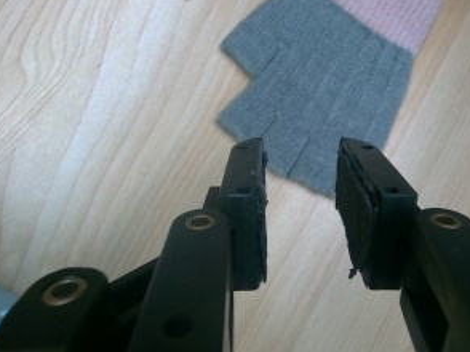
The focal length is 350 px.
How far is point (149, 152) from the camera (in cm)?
18.5
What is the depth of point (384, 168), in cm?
9.1
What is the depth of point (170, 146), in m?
0.19
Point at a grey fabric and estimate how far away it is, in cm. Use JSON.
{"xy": [323, 93], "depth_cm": 19.7}
